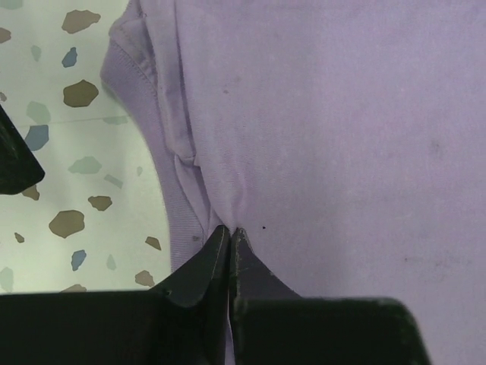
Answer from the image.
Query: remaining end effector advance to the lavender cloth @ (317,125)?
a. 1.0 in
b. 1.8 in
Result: b
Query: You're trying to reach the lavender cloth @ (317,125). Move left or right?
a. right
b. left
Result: a
